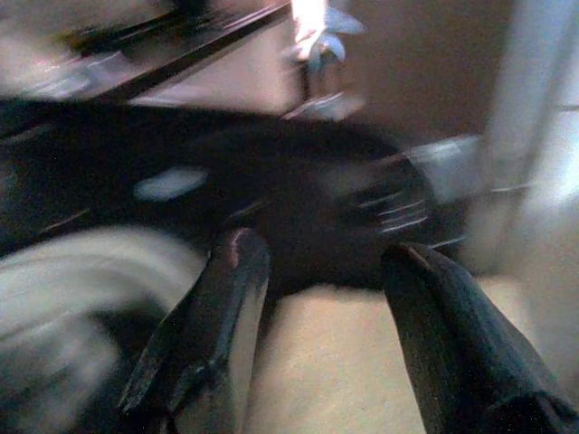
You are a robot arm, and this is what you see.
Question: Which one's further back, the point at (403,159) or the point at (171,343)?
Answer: The point at (403,159)

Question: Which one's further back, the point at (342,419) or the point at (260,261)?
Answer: The point at (342,419)

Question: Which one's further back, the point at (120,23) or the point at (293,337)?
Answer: The point at (120,23)

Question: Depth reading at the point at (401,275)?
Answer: About 9.1 centimeters

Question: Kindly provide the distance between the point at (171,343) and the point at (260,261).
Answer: About 3.0 centimeters

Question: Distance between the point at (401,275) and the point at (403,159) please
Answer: About 17.4 centimeters

